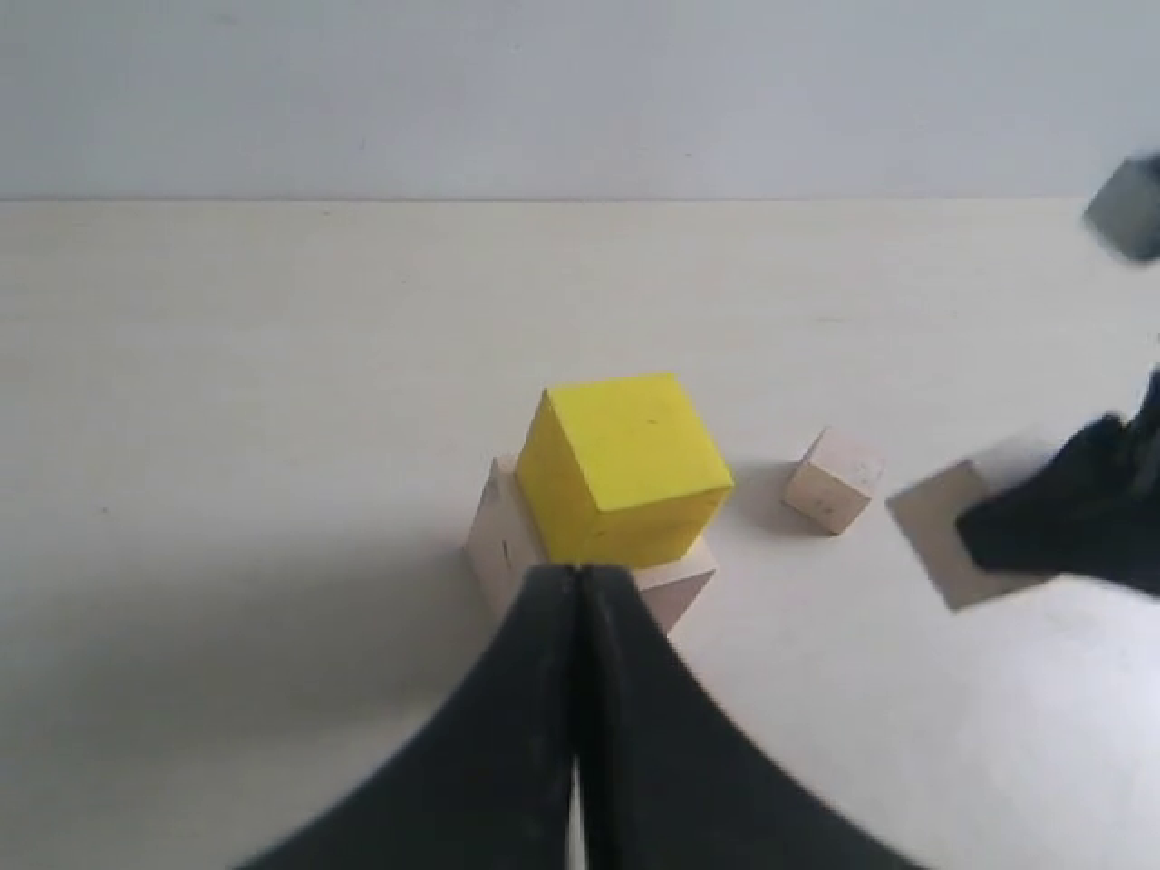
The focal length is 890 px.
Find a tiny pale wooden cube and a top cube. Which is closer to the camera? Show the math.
Tiny pale wooden cube: at (831, 488), depth ≈ 51.1 cm
Top cube: at (622, 472), depth ≈ 33.8 cm
Compare the depths: 33.8 < 51.1
Closer to the camera: top cube
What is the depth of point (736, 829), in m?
0.063
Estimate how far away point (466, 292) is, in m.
0.582
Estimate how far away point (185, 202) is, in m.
0.570
